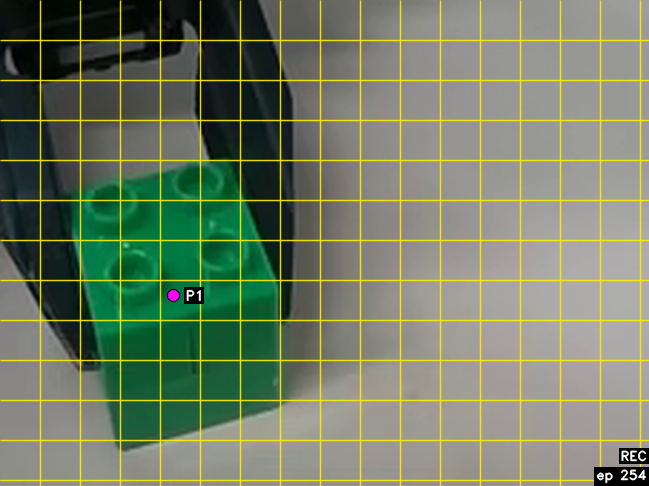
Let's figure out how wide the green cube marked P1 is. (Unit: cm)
approximately 2.9 cm
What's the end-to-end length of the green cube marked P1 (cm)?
approximately 4.5 cm
